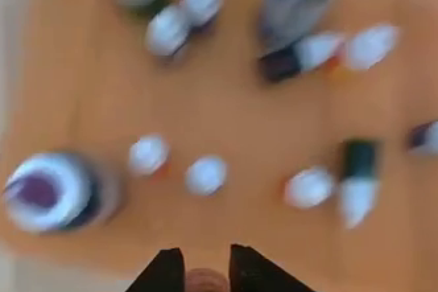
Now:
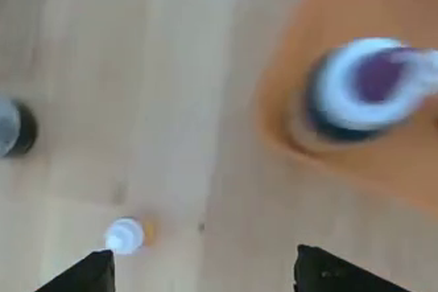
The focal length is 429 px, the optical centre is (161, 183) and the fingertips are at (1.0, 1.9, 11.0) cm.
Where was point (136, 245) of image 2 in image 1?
out of view
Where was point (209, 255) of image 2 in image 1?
out of view
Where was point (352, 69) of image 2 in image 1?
[22, 189]
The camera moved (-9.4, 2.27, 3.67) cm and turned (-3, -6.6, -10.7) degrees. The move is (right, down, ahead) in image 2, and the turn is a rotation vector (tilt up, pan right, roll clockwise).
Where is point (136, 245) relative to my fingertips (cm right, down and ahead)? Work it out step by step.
Same point in image 1: out of view, so can't triangulate
Depth by eye ~ 21.5 cm
Right of the camera = (x - centre x) * depth / focal length = (136 - 161) * 21.5 / 429 = -1.3 cm
Down from the camera = (y - centre y) * depth / focal length = (245 - 183) * 21.5 / 429 = 3.1 cm
Offset = (right, down, depth) - fingertips = (-1.3, 3.1, 21.5) - (1.0, 1.9, 11.0) = (-2.3, 1.2, 10.5) cm
If I closed now, would that point be between the fingertips? no
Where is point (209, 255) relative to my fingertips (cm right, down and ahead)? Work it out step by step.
Same point in image 1: out of view, so can't triangulate
Depth by eye ~ 23.9 cm
Right of the camera = (x - centre x) * depth / focal length = (209 - 161) * 23.9 / 429 = 2.7 cm
Down from the camera = (y - centre y) * depth / focal length = (255 - 183) * 23.9 / 429 = 4.0 cm
Offset = (right, down, depth) - fingertips = (2.7, 4.0, 23.9) - (1.0, 1.9, 11.0) = (1.7, 2.1, 12.9) cm
If I closed now, would that point be between the fingertips? no
